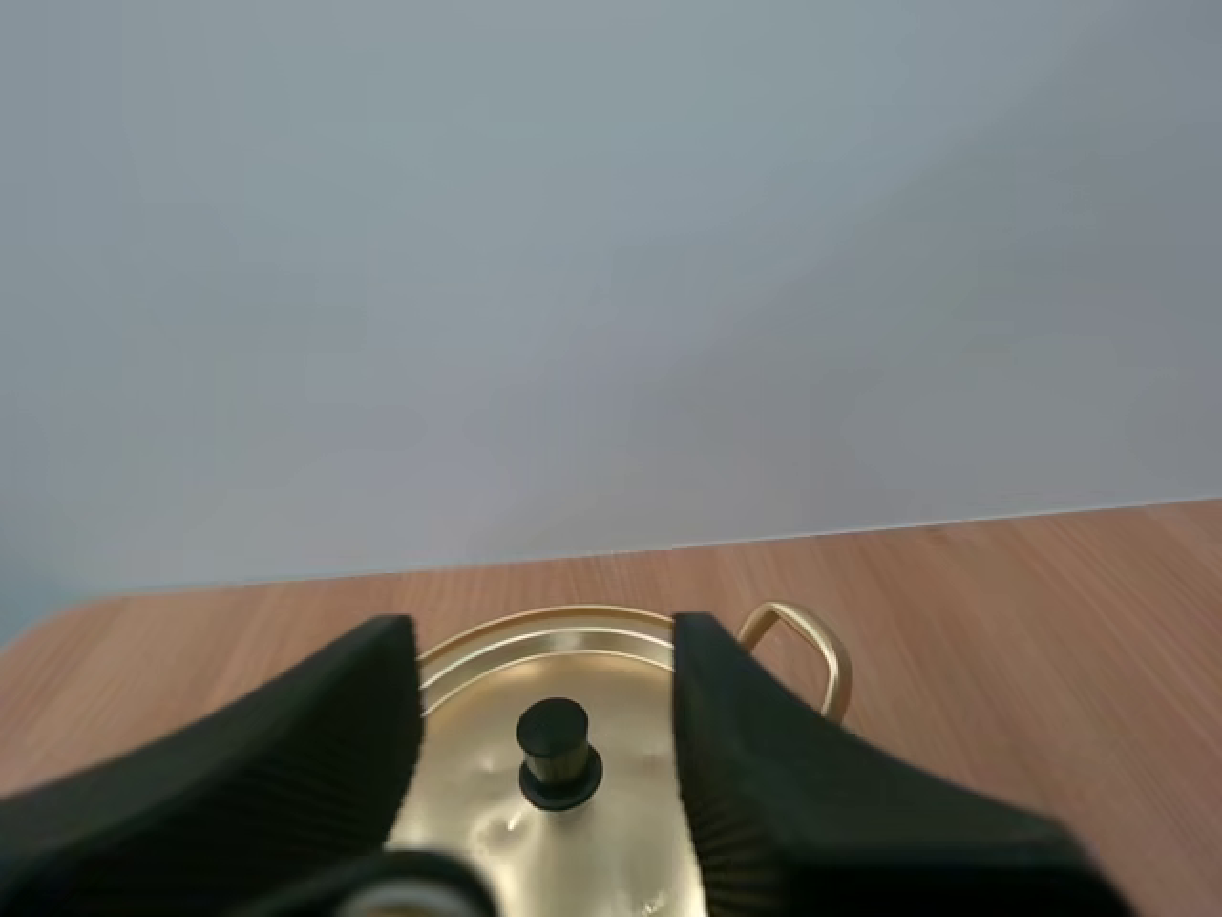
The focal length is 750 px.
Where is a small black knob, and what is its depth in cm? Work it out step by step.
Position in the image: (562, 768)
Edges: (555, 697), (563, 808)
Size in pixels = √((563 - 555)² + (808 - 697)²) = 111 px
Actual size ≈ 3.3 cm
Depth = focal length · actual size / size in pixels = 750 · 3.3 / 111 = 22.3 cm
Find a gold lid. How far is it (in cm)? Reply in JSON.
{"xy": [613, 854], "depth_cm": 21.4}
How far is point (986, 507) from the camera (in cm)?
45.3
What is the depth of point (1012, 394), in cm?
41.5
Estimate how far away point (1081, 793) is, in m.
0.30
